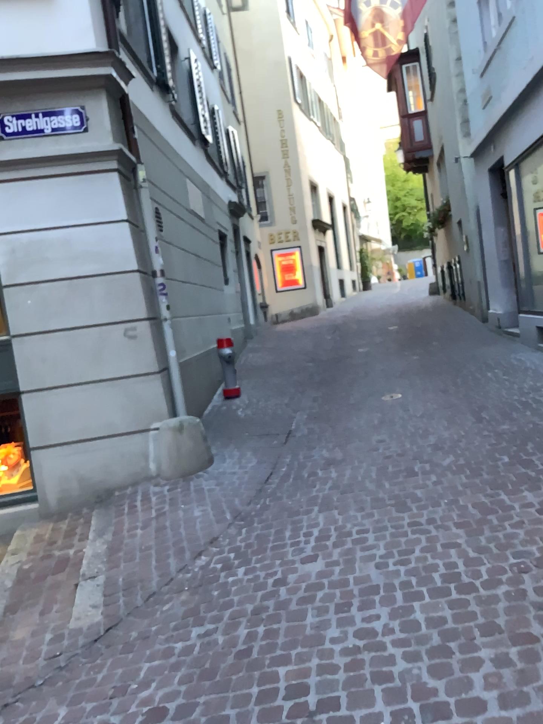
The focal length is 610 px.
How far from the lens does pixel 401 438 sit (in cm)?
484

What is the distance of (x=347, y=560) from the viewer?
309cm

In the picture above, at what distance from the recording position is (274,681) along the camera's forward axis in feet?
7.41

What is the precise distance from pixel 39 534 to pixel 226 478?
1.46 metres

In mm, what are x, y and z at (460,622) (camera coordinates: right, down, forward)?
(739, 1038, 2359)

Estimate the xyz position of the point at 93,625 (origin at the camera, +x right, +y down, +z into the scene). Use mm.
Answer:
(-904, 1385, 3115)

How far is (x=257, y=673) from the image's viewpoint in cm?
234

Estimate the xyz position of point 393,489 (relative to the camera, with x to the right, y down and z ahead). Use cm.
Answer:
(78, 86, 387)

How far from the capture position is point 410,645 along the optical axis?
2.29 m

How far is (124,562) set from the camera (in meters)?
3.70

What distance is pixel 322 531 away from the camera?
11.5ft

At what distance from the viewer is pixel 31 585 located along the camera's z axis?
3.77 meters

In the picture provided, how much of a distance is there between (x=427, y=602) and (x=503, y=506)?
97 cm

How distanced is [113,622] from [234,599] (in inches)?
25.7

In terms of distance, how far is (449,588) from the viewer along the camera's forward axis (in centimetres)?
262
